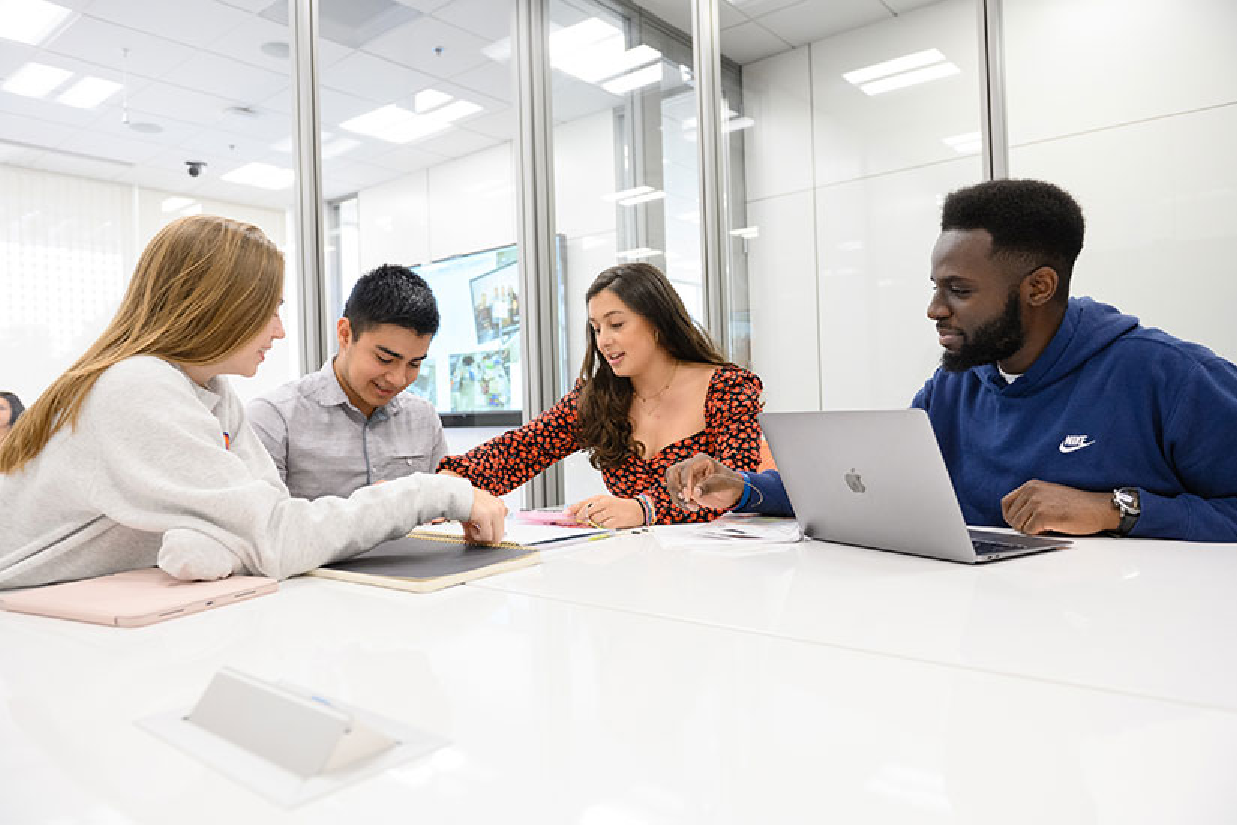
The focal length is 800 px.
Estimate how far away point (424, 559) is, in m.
1.184
